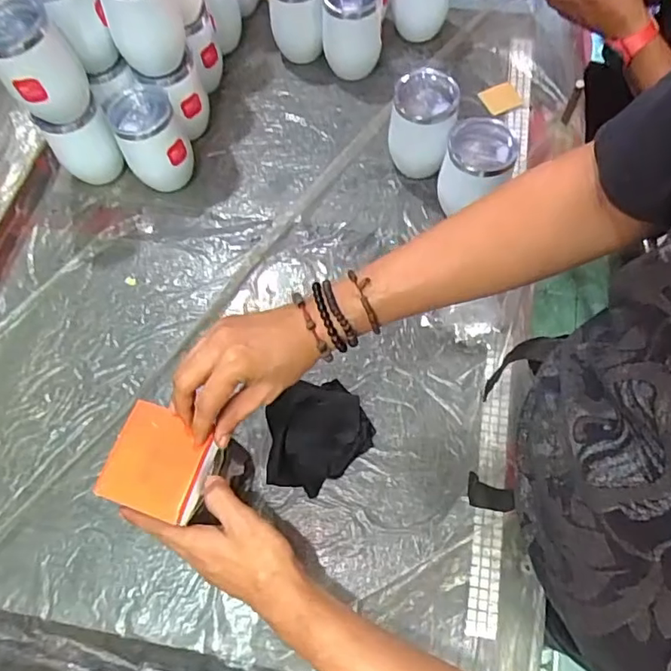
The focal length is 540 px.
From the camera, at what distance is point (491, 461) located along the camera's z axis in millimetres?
585

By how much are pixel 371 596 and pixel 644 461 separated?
1.173ft

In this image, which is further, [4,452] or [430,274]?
[4,452]

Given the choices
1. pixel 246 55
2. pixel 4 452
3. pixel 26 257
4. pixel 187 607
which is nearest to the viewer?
pixel 187 607

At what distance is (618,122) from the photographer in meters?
0.36

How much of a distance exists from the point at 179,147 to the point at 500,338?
0.47 meters

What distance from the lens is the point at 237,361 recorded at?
0.43m

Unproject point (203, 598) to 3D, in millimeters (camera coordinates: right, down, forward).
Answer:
(-134, 266, 550)

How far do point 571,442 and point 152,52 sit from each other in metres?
0.67

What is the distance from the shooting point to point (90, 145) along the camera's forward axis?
0.72 meters

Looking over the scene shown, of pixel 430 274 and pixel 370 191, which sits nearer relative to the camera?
pixel 430 274

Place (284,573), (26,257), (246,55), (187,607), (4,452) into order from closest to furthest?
(284,573) < (187,607) < (4,452) < (26,257) < (246,55)

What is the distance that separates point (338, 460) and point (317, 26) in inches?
24.98

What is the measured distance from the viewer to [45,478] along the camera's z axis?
0.61 metres

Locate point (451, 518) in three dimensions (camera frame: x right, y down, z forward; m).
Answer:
(0.122, 0.191, 0.566)

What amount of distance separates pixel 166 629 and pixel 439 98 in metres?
0.66

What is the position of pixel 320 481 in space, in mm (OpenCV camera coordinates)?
(-16, 157, 584)

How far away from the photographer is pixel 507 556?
553mm

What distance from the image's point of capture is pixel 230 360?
1.415ft

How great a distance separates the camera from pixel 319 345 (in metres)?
0.46

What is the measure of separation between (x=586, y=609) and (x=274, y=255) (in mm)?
534

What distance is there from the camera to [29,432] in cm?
63.4

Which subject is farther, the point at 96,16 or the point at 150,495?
the point at 96,16
